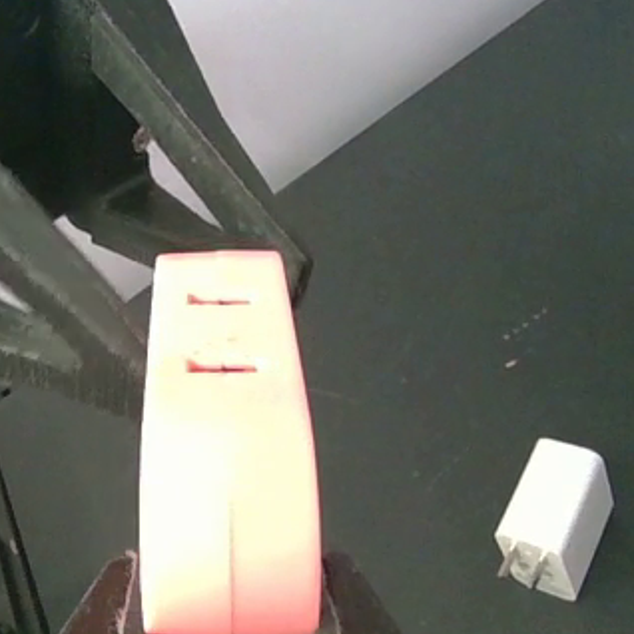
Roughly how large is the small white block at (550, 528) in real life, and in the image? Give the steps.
Real size ≈ 6.5 cm
Edges: (528, 584), (582, 449)
Apparent size = √((582 - 528)² + (584 - 449)²) = 145 px
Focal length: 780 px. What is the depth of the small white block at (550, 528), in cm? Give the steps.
Depth = focal length × real size / apparent size = 780 × 6.5 / 145 = 35.0 cm
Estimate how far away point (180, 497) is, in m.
0.071
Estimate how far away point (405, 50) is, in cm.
72.6
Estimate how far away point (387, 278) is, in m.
0.535
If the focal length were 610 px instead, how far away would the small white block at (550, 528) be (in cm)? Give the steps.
Depth = focal length × real size / apparent size = 610 × 6.5 / 145 = 27.3 cm
